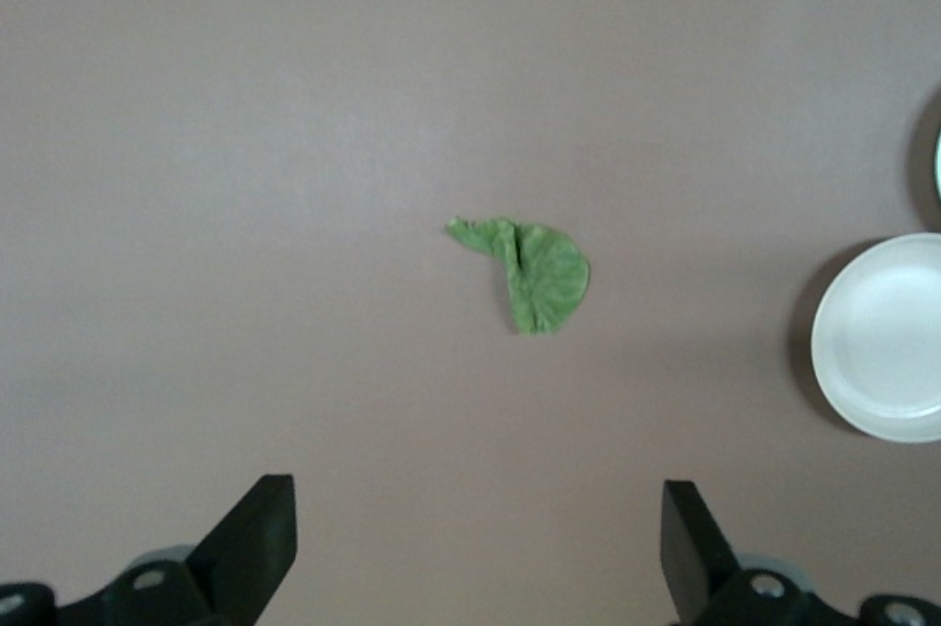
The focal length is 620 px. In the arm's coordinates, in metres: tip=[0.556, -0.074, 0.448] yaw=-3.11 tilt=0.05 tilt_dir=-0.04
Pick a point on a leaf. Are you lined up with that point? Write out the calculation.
Leaf: at (543, 262)
Where the gripper would land: (531, 300)
Gap right in the picture ≈ 0.012 m
Gap up in the picture ≈ 0.038 m
Picture right, in the arm's axes = (cos(yaw), sin(yaw)) = (cos(-3.11), sin(-3.11)) = (-1.000, -0.032)
Picture up, in the arm's axes = (-sin(yaw), cos(yaw)) = (0.032, -1.000)
Move = gap right · picture right + gap up · picture up = 0.012 · (-1.000, -0.032) + 0.038 · (0.032, -1.000) = (-0.011, -0.038) m
Goal = tip + move = (0.556, -0.074) + (-0.011, -0.038) = (0.545, -0.112) m
Distance to move = √((-0.011)² + (-0.038)²) = 0.040 m
Lined up (within 0.02 m)? 0.040 ≥ 0.02, so no
